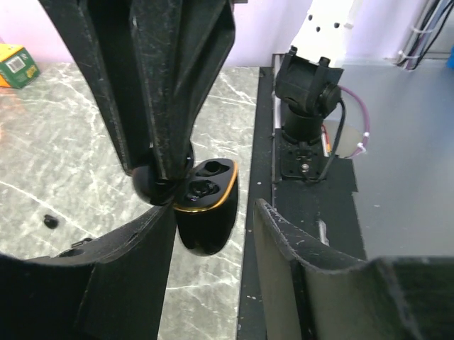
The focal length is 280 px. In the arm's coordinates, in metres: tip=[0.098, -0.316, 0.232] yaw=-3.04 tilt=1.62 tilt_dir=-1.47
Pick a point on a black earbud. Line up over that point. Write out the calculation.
Black earbud: at (206, 203)
Where the gripper would land: (215, 204)
Offset right in the picture ≈ 0.001 m
Offset up in the picture ≈ -0.023 m
Picture right, in the arm's axes = (cos(yaw), sin(yaw)) = (cos(-3.04), sin(-3.04)) = (-0.995, -0.101)
Picture up, in the arm's axes = (-sin(yaw), cos(yaw)) = (0.101, -0.995)
Move = offset right × picture right + offset up × picture up = 0.001 × (-0.995, -0.101) + (-0.023) × (0.101, -0.995) = (-0.003, 0.023) m
Goal = tip + move = (0.098, -0.316) + (-0.003, 0.023) = (0.095, -0.293) m
Distance to move = √((-0.003)² + 0.023²) = 0.023 m
Lined up before the move (within 0.02 m)? 0.023 ≥ 0.02, so no
